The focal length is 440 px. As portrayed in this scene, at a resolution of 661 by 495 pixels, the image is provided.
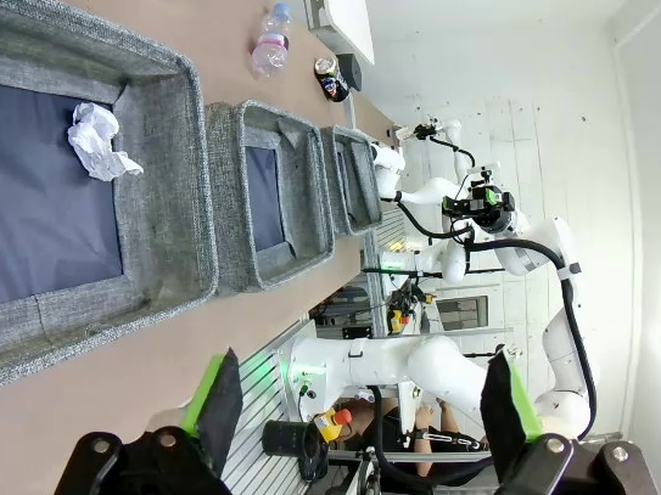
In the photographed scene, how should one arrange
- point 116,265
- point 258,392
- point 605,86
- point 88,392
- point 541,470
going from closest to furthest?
point 541,470, point 88,392, point 116,265, point 258,392, point 605,86

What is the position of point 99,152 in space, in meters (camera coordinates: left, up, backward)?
(0.194, 0.080, -0.331)

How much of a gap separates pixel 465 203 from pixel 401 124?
9.943 feet

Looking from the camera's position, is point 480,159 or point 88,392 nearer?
point 88,392

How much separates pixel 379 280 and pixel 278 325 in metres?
1.435

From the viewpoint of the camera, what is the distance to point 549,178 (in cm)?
341.0

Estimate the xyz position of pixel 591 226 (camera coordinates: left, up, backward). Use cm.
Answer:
(-223.0, 18.6, -334.4)

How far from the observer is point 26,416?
260mm

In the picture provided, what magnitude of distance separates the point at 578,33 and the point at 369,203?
331.9cm

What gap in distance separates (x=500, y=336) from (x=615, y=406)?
1454mm

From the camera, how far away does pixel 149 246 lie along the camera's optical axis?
400 mm

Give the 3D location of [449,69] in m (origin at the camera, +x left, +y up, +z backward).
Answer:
(-1.019, 1.536, -3.515)

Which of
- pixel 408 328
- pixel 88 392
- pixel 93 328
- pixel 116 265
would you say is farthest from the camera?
pixel 408 328

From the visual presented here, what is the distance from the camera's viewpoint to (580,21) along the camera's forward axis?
9.641 ft

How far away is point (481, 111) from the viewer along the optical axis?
3503mm

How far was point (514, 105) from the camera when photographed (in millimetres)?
3397

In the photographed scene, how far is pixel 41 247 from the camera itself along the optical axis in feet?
0.962

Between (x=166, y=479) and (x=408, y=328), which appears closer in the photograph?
(x=166, y=479)

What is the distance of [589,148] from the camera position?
127.59 inches

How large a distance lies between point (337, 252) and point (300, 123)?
16.11 inches

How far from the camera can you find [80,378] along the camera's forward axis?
1.054 feet

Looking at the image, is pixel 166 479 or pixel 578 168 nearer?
pixel 166 479

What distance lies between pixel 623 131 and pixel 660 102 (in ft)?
2.393
